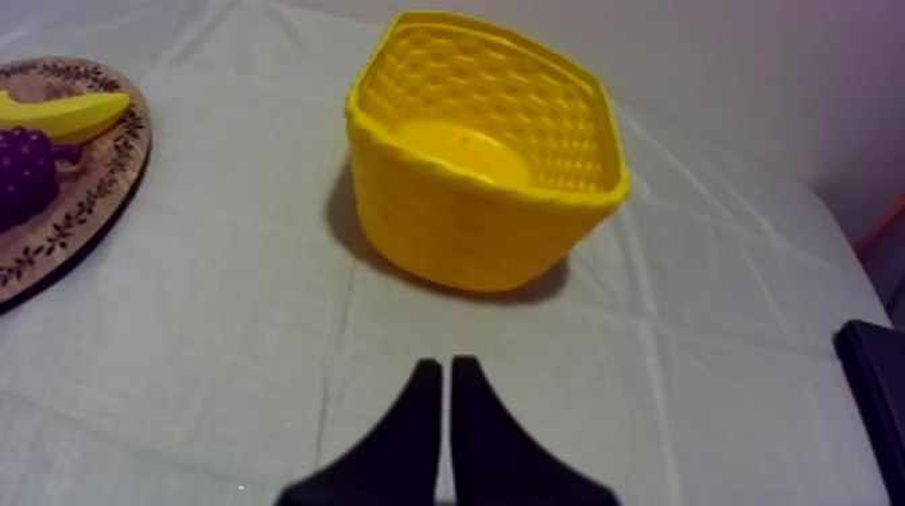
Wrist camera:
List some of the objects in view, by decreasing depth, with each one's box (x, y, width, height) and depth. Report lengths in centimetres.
- red object: [855, 194, 50, 67], 78.0 cm
- yellow basket: [346, 12, 283, 280], 45.3 cm
- yellow banana: [0, 90, 129, 54], 29.5 cm
- brown decorated plate: [0, 58, 151, 256], 24.2 cm

